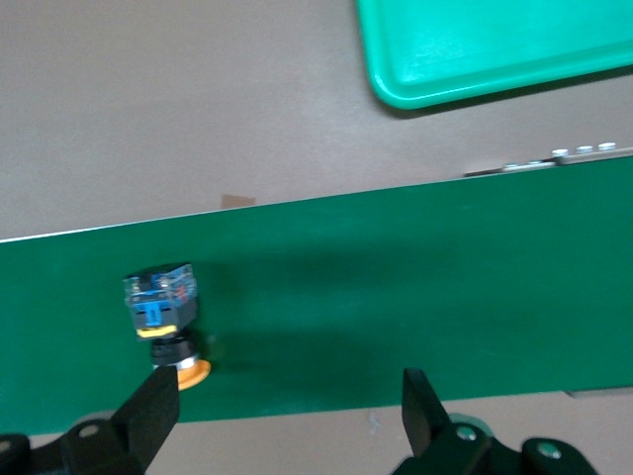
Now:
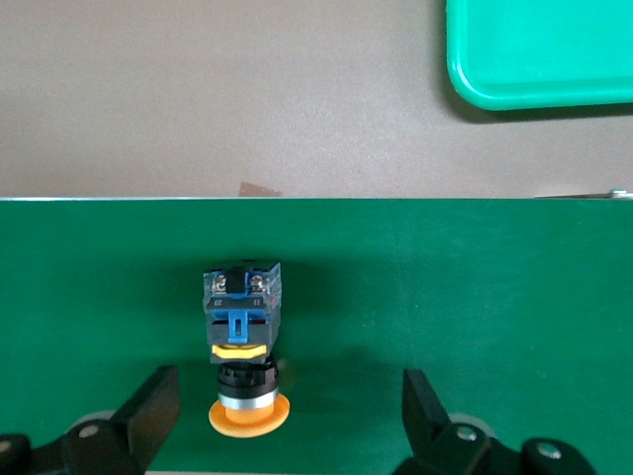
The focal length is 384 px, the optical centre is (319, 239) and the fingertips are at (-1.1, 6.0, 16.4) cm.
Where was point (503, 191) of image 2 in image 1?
[437, 172]
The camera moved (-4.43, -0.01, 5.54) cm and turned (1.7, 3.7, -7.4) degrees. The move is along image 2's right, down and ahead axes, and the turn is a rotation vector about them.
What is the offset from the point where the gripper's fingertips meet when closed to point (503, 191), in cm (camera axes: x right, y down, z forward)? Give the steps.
Match in image 1: (437, 172)
Lens distortion: small
Without the rotation = (437, 172) rotated by (-1.7, -3.7, 7.4) degrees = (417, 199)
Disparity in x = 417 − 503 = -86 px
Pixels from centre = 417 − 319 = 98 px
Depth = (focal length × move right − pixels from centre × move ahead) ÷ disparity = (384 × (-4.43) − 98 × 5.54) ÷ (-86) = (-1701.12 − 542.92) ÷ (-86) = -2244.04 ÷ (-86) = 26.1 cm
Right of the camera ≈ 12.6 cm
Down from the camera ≈ -3.3 cm
From the fingertips = (right, down, depth) − fingertips = (12.6, -3.3, 26.1) − (-1.1, 6.0, 16.4) = (13.7, -9.3, 9.7) cm
Between the fingers? no
